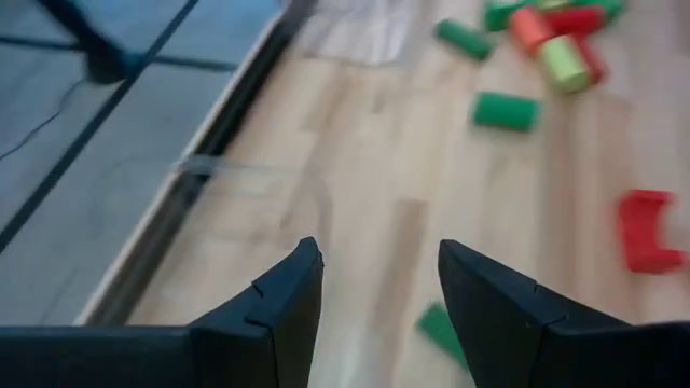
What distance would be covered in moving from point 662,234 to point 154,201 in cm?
45.9

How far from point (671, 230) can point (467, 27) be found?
320mm

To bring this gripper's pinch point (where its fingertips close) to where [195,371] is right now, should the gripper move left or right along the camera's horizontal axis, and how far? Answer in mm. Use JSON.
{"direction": "left", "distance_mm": 26}

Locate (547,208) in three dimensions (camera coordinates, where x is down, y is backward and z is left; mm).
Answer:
(10, -314, -180)

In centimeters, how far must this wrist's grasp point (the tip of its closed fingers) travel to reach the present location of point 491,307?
4.0

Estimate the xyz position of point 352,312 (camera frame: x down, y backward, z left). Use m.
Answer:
(0.094, -0.286, -0.003)

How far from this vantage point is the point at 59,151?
1.270m

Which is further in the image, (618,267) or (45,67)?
(45,67)

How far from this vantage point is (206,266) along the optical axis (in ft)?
1.047

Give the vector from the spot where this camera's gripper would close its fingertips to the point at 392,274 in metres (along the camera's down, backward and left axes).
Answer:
(0.046, -0.188, -0.028)

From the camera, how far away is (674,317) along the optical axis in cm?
25.9

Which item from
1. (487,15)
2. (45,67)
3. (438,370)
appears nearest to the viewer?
(438,370)

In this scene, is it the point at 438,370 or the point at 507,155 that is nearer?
the point at 438,370

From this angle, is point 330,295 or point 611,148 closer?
point 330,295

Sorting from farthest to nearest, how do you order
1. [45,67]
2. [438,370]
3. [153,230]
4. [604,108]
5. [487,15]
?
[45,67], [487,15], [604,108], [153,230], [438,370]

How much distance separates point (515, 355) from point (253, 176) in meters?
0.332

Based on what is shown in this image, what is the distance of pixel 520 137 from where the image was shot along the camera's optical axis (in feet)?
1.171

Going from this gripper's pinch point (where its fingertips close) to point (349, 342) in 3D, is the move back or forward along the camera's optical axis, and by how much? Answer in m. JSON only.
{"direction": "forward", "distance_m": 0.164}

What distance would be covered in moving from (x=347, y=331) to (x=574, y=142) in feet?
0.941

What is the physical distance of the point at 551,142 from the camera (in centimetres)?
35.0

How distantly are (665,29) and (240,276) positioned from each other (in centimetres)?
55.7

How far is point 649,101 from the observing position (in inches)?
14.27

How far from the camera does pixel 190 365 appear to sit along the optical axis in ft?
0.119

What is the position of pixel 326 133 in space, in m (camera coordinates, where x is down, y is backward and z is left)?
(-0.071, -0.386, 0.024)

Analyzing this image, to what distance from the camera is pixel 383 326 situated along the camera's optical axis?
27.8cm

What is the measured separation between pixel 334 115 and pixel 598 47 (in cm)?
32.4

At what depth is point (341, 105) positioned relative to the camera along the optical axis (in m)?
0.405
